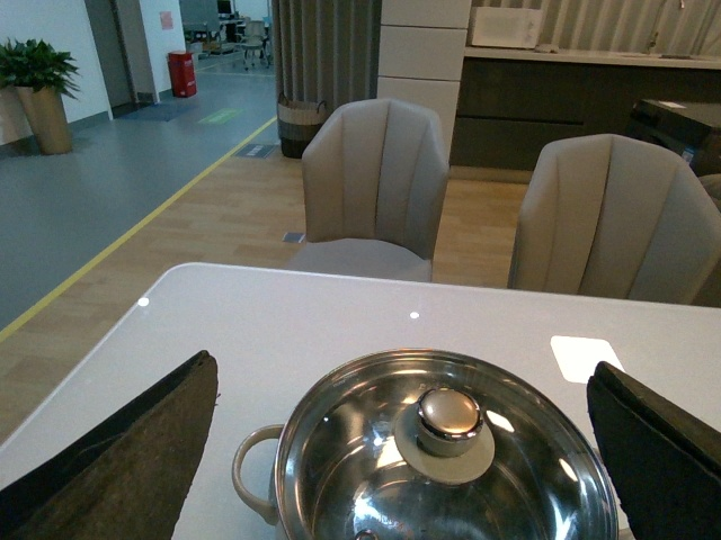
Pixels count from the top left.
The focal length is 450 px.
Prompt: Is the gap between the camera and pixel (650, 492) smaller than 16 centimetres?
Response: Yes.

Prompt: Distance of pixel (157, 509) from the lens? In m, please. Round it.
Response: 0.08 metres.

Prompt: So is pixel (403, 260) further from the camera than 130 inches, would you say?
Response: No.

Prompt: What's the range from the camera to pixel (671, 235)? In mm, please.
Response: 1064 millimetres.

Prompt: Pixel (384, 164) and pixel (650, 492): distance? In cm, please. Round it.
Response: 151 centimetres.

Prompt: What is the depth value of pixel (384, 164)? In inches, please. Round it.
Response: 60 inches.

